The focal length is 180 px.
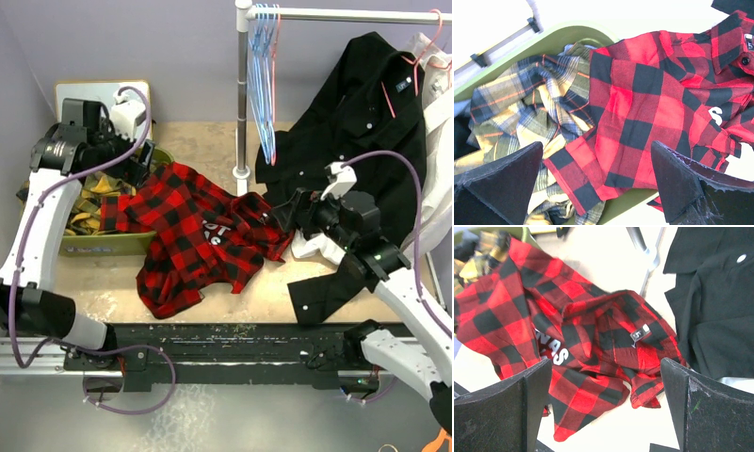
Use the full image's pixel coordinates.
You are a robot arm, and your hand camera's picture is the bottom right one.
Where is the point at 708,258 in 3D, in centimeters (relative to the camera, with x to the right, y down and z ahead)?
(19.6, -16.2, 35.2)

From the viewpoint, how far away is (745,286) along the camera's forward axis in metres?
0.275

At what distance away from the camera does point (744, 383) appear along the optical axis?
0.259 meters

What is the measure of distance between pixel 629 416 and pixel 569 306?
0.228m

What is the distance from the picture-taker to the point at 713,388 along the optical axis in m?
0.084

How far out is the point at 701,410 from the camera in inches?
3.36

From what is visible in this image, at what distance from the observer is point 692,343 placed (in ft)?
0.950

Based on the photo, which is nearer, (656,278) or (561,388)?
(561,388)

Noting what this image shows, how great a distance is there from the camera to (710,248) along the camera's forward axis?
36.1 cm

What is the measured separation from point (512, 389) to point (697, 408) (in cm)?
9.0

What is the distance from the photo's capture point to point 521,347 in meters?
0.345

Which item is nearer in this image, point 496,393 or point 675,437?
point 496,393

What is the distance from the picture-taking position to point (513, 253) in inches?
12.99

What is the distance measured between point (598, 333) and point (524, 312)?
0.452ft

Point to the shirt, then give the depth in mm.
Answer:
(580, 335), 291 mm

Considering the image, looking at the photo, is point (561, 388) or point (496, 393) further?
point (561, 388)

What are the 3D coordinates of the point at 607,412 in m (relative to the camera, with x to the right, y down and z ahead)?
(0.000, 0.140, 0.367)

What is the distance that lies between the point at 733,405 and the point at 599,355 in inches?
10.86
